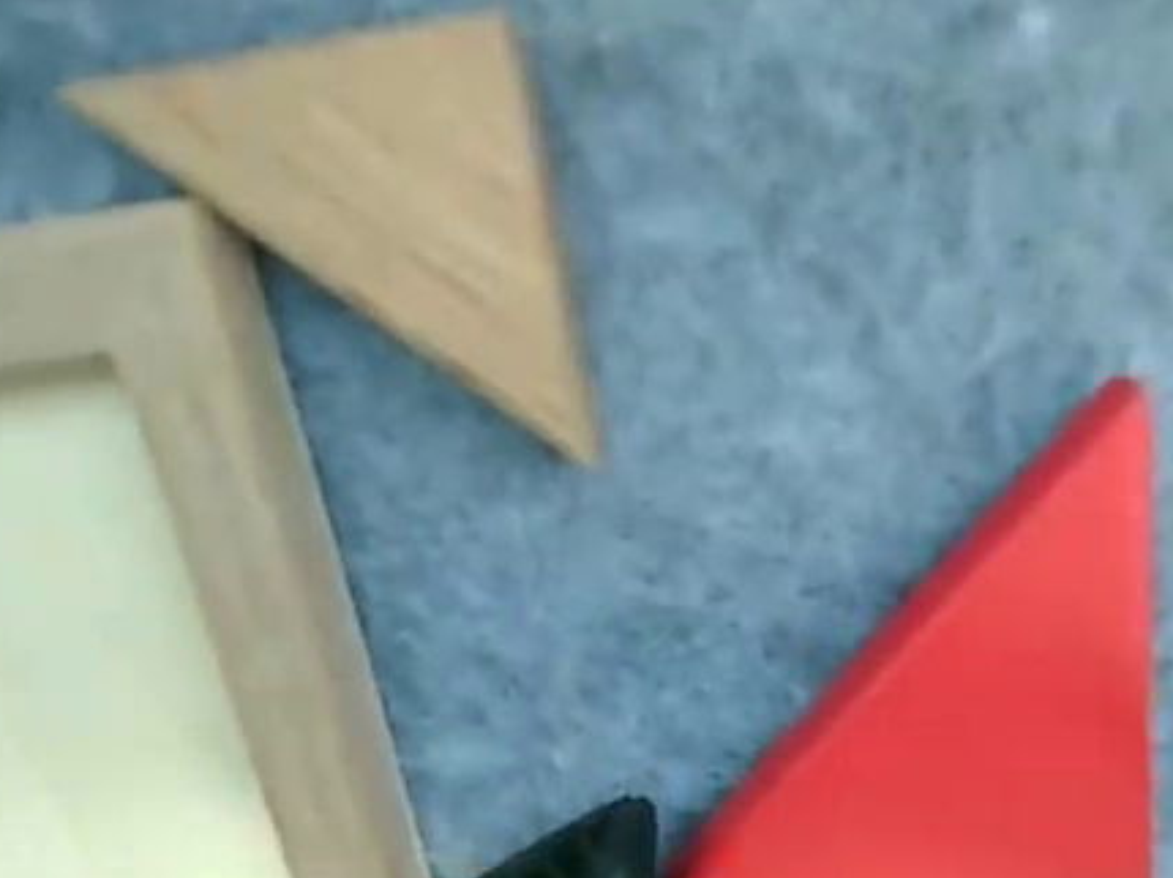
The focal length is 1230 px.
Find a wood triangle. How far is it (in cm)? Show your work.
Location: (388, 181)
Edges: (320, 286), (507, 20)
Size in pixels = sqrt((507 - 320)**2 + (286 - 20)**2) = 325 px
Actual size ~ 2.4 cm
Depth = focal length * actual size / size in pixels = 1230 * 2.4 / 325 = 9.1 cm
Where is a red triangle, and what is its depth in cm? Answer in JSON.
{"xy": [975, 824], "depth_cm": 11.2}
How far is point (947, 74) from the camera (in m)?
0.095
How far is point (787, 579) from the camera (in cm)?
11.1
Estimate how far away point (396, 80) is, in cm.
8.8
